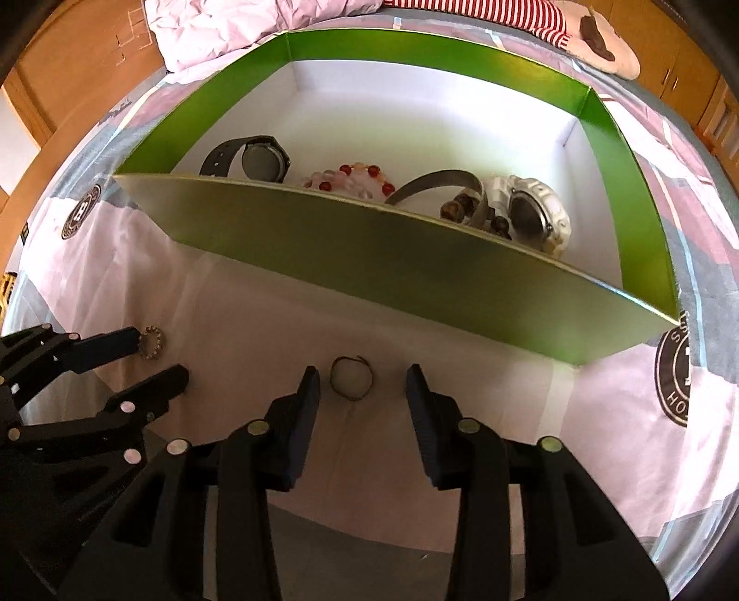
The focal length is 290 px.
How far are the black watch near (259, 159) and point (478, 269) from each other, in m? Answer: 0.147 m
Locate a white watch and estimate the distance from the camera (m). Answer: (536, 213), 0.117 m
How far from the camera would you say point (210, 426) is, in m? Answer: 0.119 m
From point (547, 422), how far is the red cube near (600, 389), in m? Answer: not in frame
